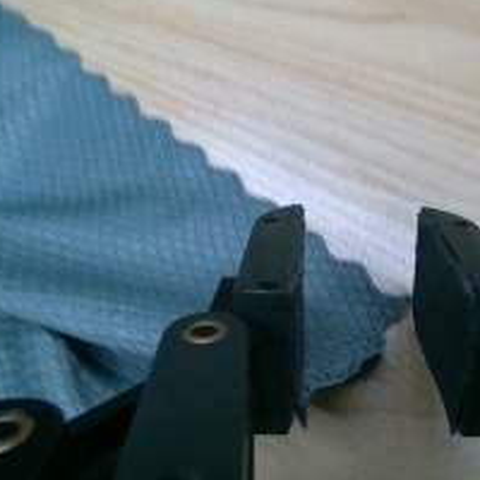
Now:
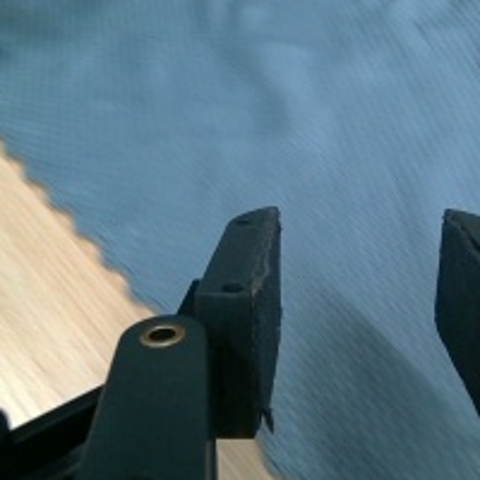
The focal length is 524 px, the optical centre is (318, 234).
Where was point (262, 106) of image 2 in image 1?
out of view
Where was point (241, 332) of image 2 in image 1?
on the gripper
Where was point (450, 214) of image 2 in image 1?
on the gripper
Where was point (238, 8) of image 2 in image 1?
out of view
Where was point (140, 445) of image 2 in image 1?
on the gripper
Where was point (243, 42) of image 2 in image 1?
out of view
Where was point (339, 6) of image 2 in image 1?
out of view
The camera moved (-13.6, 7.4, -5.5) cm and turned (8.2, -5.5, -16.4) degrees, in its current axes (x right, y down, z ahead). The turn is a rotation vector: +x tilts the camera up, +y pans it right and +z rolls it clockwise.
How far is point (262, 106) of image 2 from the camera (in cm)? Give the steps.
Match in image 1: out of view, so can't triangulate
Depth by eye ≈ 16.9 cm
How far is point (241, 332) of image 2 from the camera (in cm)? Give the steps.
Match in image 1: it moves with the camera, so can't triangulate
Depth by eye ≈ 7.2 cm
